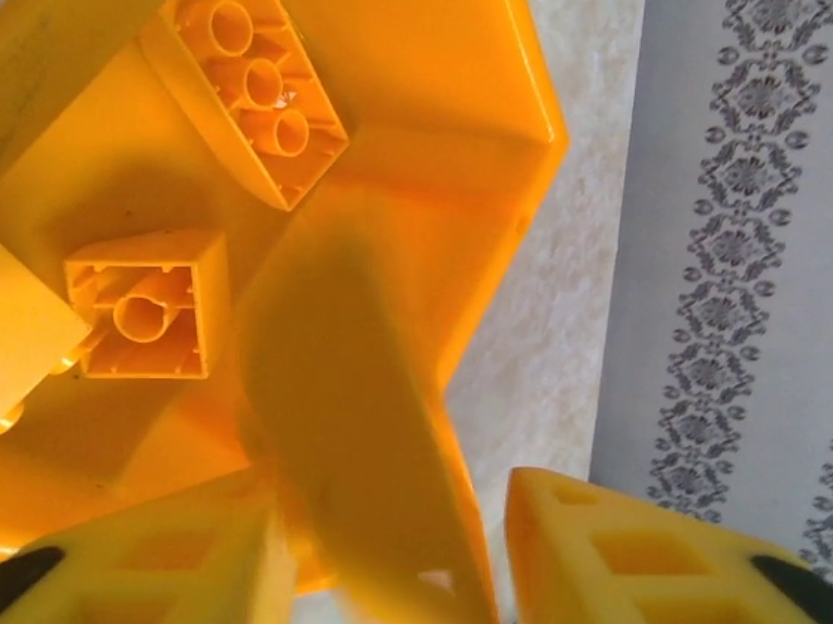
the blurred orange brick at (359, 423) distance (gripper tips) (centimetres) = 2
